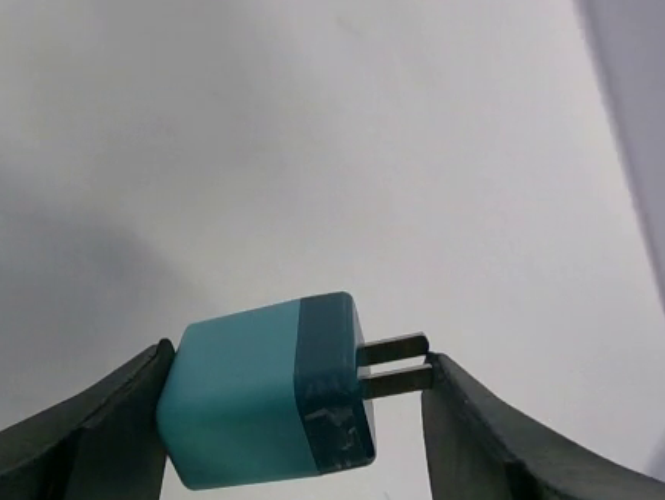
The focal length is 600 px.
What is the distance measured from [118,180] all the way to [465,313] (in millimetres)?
287

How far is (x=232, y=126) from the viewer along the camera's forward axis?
29.9 centimetres

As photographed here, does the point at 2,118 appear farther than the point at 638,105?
No

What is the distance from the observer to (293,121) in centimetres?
32.0

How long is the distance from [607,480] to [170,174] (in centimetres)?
24.8

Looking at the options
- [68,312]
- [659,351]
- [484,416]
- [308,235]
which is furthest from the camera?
[659,351]

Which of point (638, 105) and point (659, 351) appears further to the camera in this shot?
point (659, 351)

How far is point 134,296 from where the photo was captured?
0.945 ft

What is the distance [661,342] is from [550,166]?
0.389 metres

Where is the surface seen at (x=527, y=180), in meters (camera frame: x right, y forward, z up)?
(0.150, 0.465, 0.053)

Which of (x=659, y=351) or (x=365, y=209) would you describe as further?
(x=659, y=351)

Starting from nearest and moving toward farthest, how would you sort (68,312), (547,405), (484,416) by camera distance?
(484,416)
(68,312)
(547,405)

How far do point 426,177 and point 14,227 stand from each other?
246mm

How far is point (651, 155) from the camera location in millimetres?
510

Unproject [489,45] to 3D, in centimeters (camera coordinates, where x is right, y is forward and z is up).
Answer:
(10.2, 39.8, 13.2)

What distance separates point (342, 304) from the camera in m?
0.143

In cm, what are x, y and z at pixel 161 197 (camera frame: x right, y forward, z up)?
(-8.1, 28.4, 2.5)

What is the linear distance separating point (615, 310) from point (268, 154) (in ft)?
1.526

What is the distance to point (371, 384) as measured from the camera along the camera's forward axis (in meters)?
0.131

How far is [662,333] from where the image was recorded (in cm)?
72.8

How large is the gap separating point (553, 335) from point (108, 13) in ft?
1.521

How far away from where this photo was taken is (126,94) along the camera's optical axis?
0.263 meters

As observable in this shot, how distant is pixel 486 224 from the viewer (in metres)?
0.448
